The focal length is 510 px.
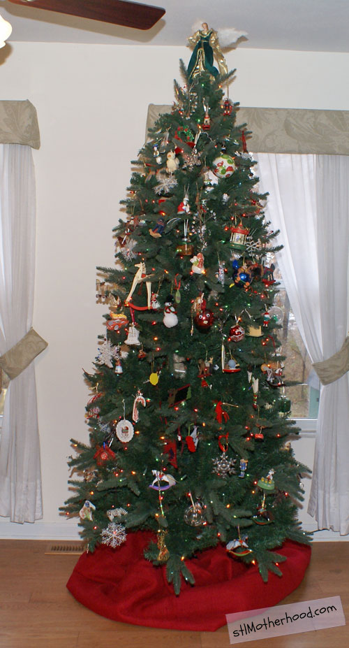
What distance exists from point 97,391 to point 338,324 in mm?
1502

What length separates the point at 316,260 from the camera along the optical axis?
10.2 ft

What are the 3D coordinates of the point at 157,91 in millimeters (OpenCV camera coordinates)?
(-101, -1368, 3014)

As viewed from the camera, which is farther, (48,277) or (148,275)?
(48,277)

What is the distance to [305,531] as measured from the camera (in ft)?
8.38

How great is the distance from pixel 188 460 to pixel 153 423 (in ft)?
0.77

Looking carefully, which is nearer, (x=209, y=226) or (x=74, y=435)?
(x=209, y=226)

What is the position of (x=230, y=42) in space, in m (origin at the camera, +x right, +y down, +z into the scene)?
(0.27, -1.37, 2.50)

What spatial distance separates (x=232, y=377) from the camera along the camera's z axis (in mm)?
2381

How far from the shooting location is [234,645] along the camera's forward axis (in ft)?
7.24

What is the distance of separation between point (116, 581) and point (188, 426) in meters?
0.89

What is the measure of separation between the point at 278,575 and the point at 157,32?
2919 mm

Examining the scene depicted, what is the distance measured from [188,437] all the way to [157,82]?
2064 mm

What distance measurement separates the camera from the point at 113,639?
7.33 feet

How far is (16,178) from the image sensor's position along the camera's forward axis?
9.77ft

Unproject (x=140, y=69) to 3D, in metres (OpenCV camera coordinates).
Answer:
(-0.20, -1.49, 2.99)

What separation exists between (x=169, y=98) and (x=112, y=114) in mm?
353

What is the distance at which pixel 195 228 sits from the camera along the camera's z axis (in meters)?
2.30

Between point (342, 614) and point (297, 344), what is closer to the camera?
point (342, 614)

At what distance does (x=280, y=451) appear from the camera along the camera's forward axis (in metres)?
2.55

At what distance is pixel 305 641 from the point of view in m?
2.24
